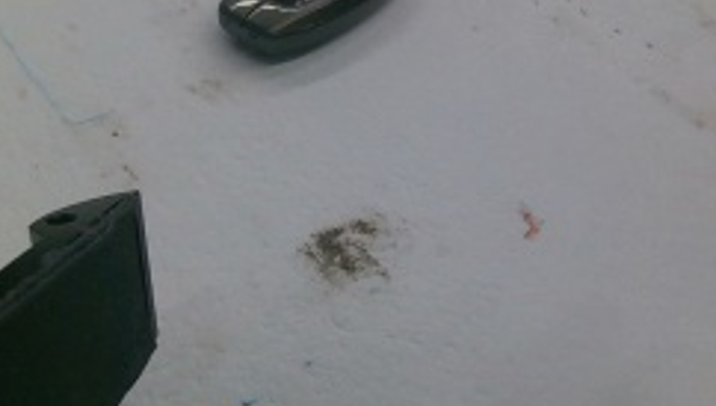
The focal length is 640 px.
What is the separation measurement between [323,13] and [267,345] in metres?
0.116

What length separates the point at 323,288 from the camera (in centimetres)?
16.6

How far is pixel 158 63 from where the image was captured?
211 mm

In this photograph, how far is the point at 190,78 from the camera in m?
0.208

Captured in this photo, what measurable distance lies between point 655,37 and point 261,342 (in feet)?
0.683

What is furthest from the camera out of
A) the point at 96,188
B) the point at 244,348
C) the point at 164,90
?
the point at 164,90

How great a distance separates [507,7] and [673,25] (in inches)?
2.97

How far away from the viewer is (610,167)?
20.7 centimetres

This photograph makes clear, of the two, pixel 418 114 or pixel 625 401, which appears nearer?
pixel 625 401

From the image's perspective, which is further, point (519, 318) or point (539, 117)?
point (539, 117)

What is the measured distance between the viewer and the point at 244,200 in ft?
0.594

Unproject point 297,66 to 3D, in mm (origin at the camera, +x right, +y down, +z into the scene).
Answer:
(-20, -46, 219)

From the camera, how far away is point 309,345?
15.6 cm

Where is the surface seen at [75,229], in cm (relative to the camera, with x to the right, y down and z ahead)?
(-3.6, 0.3, 8.4)

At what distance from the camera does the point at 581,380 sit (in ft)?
0.518

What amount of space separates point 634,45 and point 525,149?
88 mm

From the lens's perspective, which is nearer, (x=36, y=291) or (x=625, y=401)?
(x=36, y=291)

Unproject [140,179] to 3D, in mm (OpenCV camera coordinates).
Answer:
(-60, -7, 181)

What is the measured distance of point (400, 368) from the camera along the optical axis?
6.09 inches

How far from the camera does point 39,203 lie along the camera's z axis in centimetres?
17.2

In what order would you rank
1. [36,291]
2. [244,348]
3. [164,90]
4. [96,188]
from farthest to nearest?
[164,90], [96,188], [244,348], [36,291]

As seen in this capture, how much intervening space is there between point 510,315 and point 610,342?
27 mm

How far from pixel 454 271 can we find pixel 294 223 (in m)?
0.045
